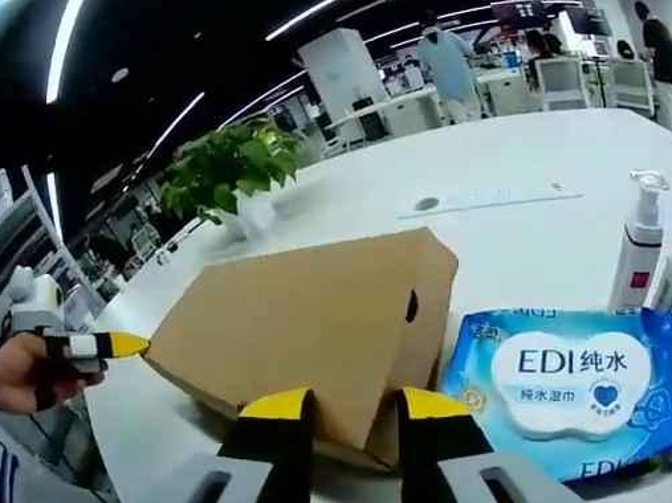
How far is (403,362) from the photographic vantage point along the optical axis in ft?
0.396

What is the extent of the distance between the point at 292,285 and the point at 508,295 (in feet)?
0.620

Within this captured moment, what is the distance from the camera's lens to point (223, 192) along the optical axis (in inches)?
21.45

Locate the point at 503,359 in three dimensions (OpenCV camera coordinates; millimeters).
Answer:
(101, 65, 138)

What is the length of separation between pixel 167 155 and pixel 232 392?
6.604m

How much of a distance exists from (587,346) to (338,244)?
185 mm

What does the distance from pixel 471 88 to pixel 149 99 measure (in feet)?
15.018

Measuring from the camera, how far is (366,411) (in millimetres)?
102

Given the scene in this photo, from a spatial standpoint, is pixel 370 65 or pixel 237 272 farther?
pixel 370 65

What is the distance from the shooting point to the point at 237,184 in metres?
0.570

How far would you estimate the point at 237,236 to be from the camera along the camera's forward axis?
0.710 metres

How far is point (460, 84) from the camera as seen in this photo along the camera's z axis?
1981 mm

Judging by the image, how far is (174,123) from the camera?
15.138ft

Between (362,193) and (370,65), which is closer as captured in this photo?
(362,193)

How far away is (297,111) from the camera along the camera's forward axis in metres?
5.501

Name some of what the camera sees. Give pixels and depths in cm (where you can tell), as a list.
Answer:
- pump bottle (638,253)
- lid (313,315): 16.1 cm

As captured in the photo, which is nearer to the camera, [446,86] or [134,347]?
[134,347]

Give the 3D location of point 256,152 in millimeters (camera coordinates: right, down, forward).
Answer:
(-174, -216, 567)
